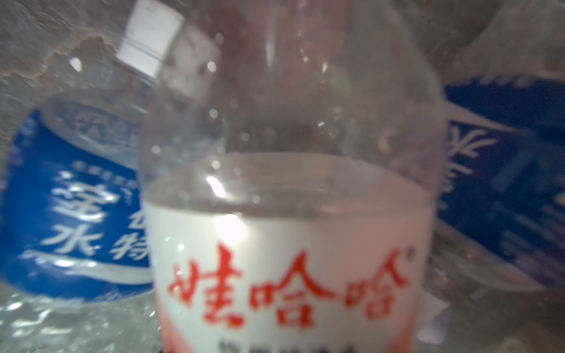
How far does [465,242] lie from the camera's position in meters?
0.06

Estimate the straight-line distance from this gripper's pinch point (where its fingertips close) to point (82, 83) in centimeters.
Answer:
14.5

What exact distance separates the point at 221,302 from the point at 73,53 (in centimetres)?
15.0

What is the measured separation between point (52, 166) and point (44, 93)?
0.10m

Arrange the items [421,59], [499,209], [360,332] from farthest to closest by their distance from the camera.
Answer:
[421,59] → [499,209] → [360,332]

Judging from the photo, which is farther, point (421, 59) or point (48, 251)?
point (421, 59)

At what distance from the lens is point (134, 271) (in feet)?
0.22

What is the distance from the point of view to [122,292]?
6.9 cm

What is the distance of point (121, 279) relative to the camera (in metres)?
0.07

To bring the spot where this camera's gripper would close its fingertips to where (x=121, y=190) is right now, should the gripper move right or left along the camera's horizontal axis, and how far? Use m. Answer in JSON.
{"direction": "left", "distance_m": 0.044}

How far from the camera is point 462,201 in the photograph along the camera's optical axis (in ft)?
0.20

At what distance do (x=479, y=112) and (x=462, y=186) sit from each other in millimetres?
23

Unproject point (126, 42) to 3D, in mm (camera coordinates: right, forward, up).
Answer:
(-49, 64, 39)

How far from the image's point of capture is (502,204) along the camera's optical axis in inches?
2.19

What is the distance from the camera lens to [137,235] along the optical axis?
64 millimetres

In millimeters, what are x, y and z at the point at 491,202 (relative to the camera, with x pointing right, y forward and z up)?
(61, 57, -8)

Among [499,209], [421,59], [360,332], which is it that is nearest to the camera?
[360,332]

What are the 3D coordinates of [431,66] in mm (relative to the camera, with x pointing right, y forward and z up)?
(80, 105, 52)

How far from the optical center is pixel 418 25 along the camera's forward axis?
102 mm

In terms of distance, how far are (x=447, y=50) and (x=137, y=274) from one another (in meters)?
0.17

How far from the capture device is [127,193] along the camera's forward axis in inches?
2.30

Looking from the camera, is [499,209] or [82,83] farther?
[82,83]

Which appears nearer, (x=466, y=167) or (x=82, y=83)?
(x=466, y=167)

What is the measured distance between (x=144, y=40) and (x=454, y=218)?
11.1 centimetres

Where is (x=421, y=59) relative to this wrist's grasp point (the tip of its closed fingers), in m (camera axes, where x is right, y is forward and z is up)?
(0.074, 0.007, 0.104)

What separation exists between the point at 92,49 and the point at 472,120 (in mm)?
174
